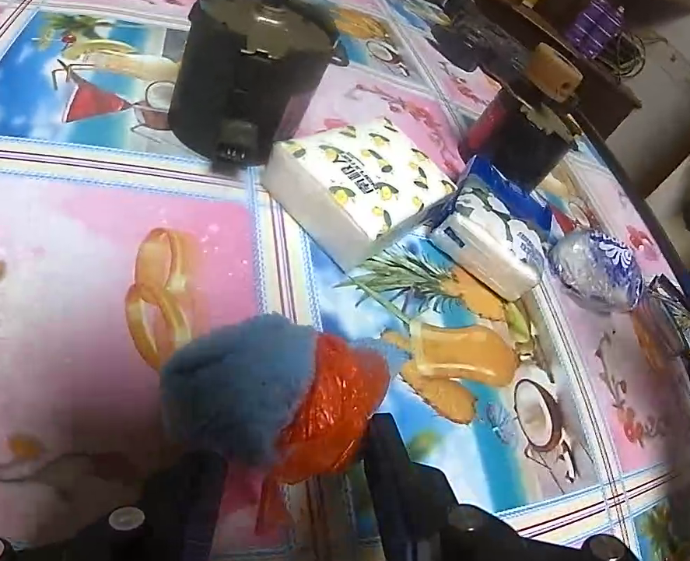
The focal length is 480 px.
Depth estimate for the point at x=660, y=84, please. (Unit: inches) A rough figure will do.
53 in
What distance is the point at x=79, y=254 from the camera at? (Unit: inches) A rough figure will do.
5 in
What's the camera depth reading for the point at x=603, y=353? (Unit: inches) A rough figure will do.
10 in
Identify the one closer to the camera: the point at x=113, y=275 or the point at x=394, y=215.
The point at x=113, y=275
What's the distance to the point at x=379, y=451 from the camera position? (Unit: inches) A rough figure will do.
4 in
